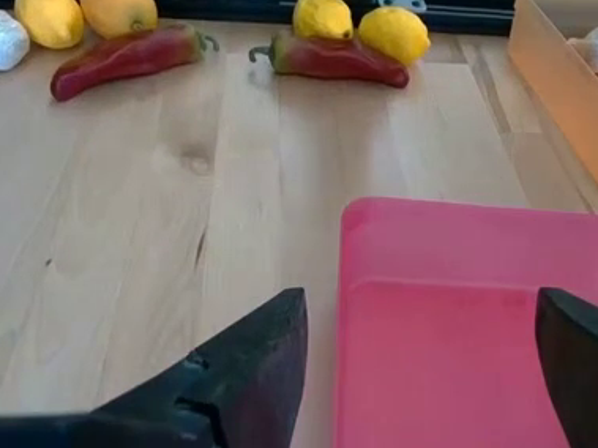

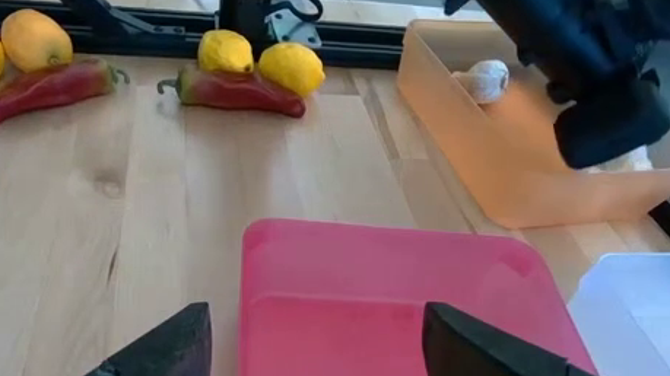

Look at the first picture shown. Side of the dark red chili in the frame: left.
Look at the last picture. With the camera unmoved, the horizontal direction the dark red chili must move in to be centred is right.
